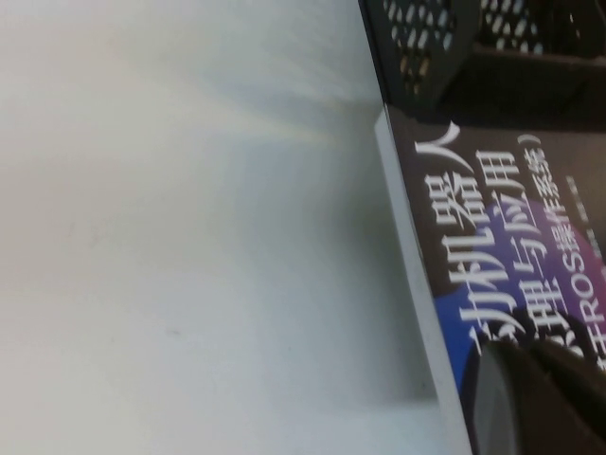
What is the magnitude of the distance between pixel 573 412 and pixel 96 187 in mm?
287

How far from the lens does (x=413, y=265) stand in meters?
0.292

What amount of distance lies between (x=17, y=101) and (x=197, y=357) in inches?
7.11

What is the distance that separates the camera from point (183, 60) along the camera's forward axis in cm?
38.2

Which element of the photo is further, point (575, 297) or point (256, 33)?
point (256, 33)

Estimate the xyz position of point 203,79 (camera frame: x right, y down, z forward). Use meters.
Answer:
(-0.064, -0.103, 0.380)

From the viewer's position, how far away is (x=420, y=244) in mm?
286

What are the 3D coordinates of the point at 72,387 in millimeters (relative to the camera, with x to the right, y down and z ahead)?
(-106, 71, 270)

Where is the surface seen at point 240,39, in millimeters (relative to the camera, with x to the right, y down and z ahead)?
(-42, -139, 407)

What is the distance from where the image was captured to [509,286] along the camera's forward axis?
11.35 inches

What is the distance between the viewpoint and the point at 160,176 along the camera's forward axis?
0.336 m

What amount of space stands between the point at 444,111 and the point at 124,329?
0.223 meters

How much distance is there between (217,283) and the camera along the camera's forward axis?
0.316 metres

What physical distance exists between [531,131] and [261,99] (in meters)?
0.173

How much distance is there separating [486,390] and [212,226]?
24.4 centimetres

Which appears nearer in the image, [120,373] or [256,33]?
[120,373]

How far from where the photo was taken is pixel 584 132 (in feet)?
1.197

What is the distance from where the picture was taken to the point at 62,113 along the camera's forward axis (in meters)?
0.336

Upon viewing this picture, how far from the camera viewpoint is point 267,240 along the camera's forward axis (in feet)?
1.112

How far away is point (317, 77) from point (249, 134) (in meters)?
0.079
